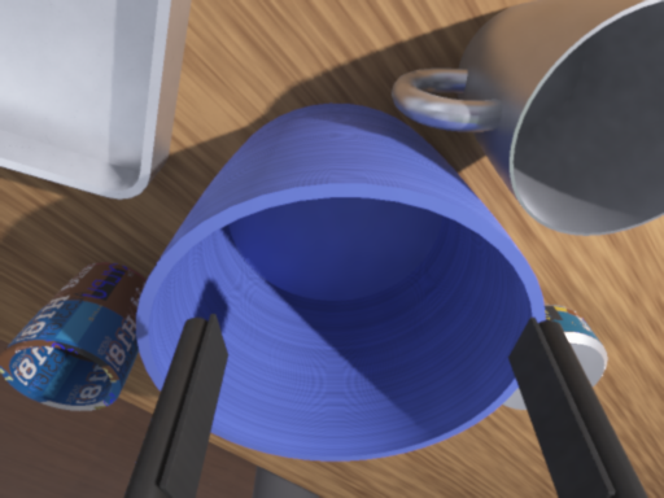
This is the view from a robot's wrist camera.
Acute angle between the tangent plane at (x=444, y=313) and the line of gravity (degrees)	5
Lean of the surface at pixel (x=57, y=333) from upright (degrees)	0
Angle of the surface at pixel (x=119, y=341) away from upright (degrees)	2
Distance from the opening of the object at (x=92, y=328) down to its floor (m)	0.06
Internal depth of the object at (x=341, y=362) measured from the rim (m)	0.10
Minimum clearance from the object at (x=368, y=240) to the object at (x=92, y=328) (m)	0.06
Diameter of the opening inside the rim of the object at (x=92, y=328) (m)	0.05
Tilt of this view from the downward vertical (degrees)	35
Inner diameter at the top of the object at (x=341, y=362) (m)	0.14
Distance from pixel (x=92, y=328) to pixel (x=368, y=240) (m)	0.16
